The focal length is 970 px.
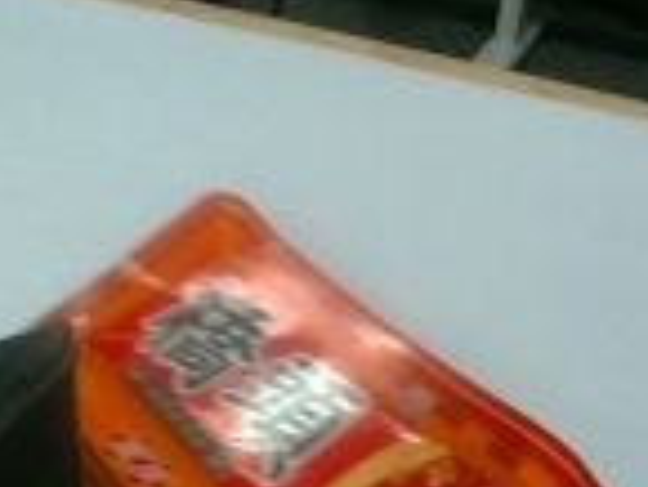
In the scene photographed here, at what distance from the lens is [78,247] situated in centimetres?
31.0

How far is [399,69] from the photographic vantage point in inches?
16.09

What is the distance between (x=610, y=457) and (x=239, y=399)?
9.6 cm

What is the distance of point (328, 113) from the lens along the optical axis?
0.38m

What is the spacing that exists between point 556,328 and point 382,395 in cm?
7.4

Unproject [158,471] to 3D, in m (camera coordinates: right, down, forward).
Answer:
(-0.038, 0.053, 0.222)

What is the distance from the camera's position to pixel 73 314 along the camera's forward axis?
268mm

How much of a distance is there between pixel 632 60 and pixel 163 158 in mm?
1555

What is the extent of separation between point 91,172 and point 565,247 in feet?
0.54

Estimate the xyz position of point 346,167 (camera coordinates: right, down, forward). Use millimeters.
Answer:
(8, -26, 350)

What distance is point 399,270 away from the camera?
305 mm

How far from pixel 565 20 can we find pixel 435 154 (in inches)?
63.44

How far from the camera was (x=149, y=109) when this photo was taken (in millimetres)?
379

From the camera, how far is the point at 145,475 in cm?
22.0

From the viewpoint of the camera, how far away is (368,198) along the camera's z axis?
0.34m

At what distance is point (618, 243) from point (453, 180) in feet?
0.20

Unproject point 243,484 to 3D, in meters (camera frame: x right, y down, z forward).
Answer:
(-0.019, 0.056, 0.222)

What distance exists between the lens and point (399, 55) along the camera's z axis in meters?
0.44
